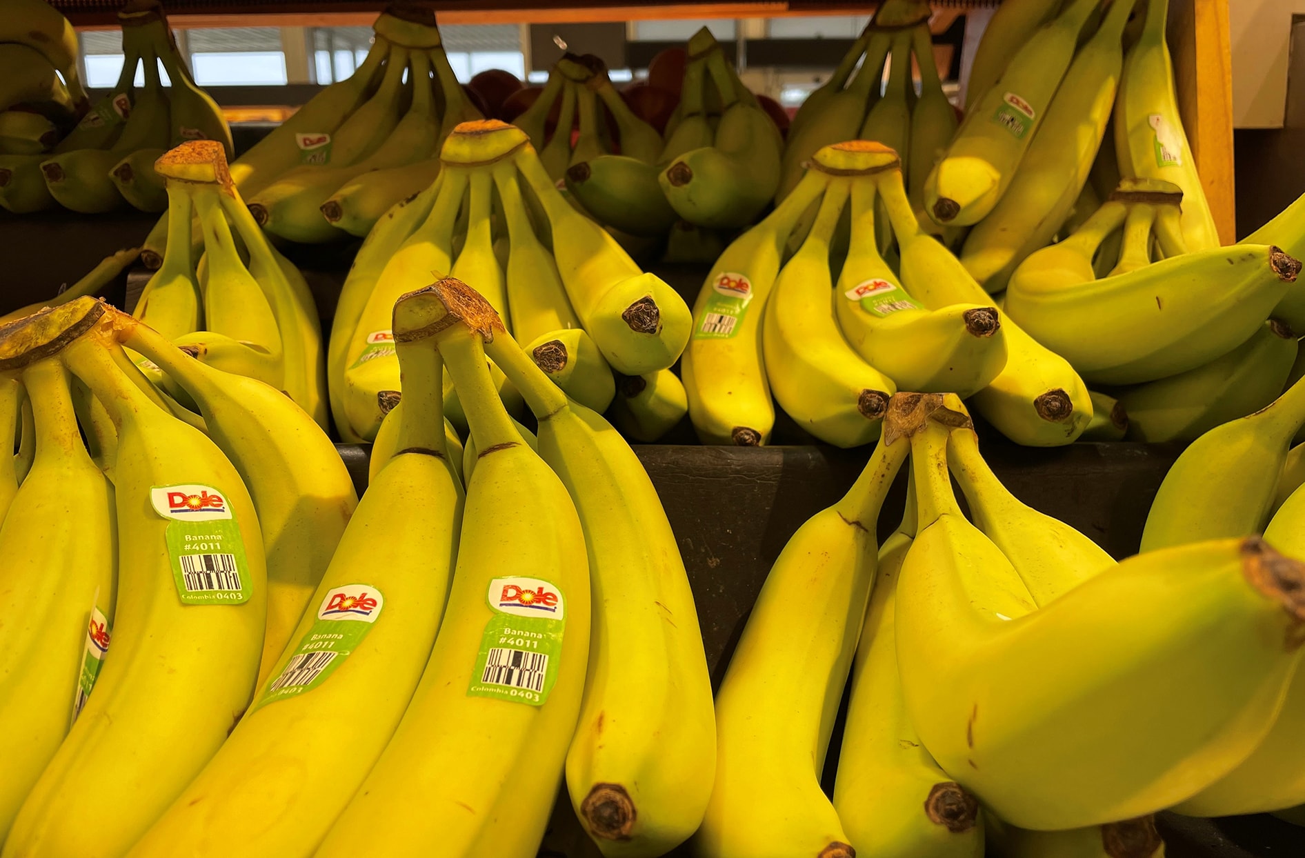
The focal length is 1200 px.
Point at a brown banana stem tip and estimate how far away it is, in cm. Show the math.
Pixel: (444, 312)
Edges: (394, 313), (496, 310)
Apparent span = sqrt((496 - 394)^2 + (313 - 310)^2) = 102 px
Actual span ≈ 3.3 cm
Depth = focal length * actual span / apparent span = 1200 * 3.3 / 102 = 38.8 cm
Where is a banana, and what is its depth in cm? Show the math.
Pixel: (488, 610)
Edges: (472, 853), (484, 301)
Apparent span = sqrt((484 - 472)^2 + (853 - 301)^2) = 552 px
Actual span ≈ 15.9 cm
Depth = focal length * actual span / apparent span = 1200 * 15.9 / 552 = 34.6 cm
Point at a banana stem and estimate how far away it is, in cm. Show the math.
Pixel: (476, 389)
Edges: (450, 325), (501, 447)
Apparent span = sqrt((501 - 450)^2 + (447 - 325)^2) = 132 px
Actual span ≈ 4.4 cm
Depth = focal length * actual span / apparent span = 1200 * 4.4 / 132 = 40.0 cm
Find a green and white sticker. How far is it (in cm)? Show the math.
Pixel: (521, 641)
Edges: (507, 699), (534, 578)
Apparent span = sqrt((534 - 507)^2 + (699 - 578)^2) = 124 px
Actual span ≈ 3.6 cm
Depth = focal length * actual span / apparent span = 1200 * 3.6 / 124 = 34.8 cm
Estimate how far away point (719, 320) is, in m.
0.534
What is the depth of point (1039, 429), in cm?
47.2
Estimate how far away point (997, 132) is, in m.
0.590
